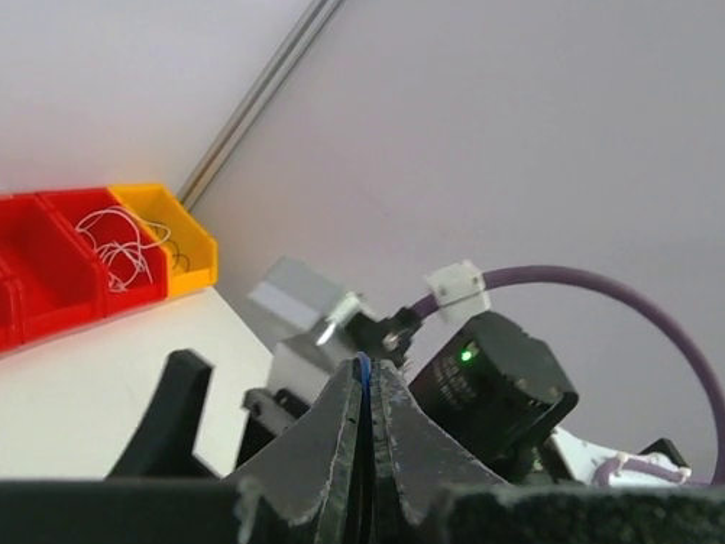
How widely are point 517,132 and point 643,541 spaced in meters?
0.88

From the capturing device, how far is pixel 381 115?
0.94m

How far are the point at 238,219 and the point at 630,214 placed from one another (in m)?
0.61

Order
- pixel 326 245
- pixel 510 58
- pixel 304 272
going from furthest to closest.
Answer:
1. pixel 326 245
2. pixel 510 58
3. pixel 304 272

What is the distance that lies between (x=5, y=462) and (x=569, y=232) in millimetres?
724

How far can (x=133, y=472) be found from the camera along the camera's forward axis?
0.830 ft

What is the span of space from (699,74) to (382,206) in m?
0.45

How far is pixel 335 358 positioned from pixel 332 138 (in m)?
0.78

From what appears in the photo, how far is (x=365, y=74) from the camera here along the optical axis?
933 mm

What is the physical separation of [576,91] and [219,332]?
0.62m

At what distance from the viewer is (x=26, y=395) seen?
0.68 meters

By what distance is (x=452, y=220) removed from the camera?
3.028 feet

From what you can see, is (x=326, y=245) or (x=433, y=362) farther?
(x=326, y=245)

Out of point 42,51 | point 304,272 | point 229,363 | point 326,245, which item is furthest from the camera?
point 326,245

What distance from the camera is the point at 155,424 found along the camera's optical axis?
264 mm

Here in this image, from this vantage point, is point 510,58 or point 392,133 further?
point 392,133

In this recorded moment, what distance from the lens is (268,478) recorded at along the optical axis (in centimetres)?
7.7

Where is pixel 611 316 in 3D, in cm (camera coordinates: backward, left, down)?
(-86.1, -34.6, 6.1)

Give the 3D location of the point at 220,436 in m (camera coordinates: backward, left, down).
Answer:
(-0.817, 0.185, 0.214)

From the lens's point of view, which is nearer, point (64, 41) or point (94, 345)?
point (64, 41)

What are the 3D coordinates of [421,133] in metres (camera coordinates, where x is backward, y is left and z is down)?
(-0.917, -0.086, -0.200)

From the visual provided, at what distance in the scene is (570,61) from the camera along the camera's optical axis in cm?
82.2

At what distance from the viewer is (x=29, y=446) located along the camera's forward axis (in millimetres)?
642
